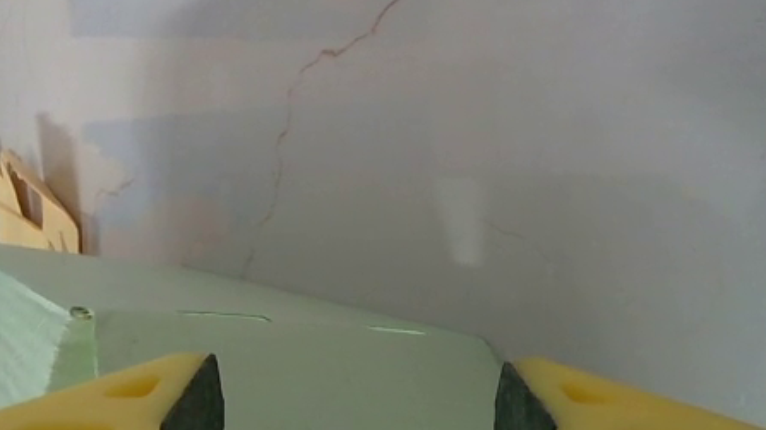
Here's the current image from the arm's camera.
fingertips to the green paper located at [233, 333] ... 0.057 m.
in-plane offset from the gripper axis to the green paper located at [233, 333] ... Left: 0.027 m; down: 0.028 m.
